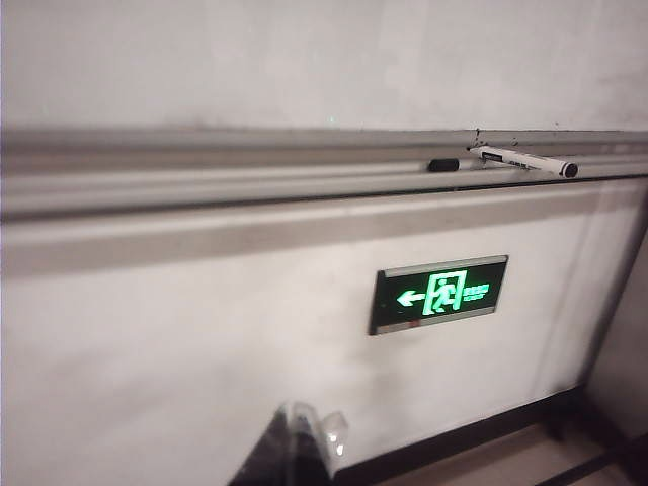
what sideways move puts the gripper in line with the tray seen at (203,183)? Answer: 10.7 centimeters left
If the hand keeps moving straight where it points, how far until the fingertips are level with the tray seen at (203,183)? Answer: approximately 31.0 centimeters
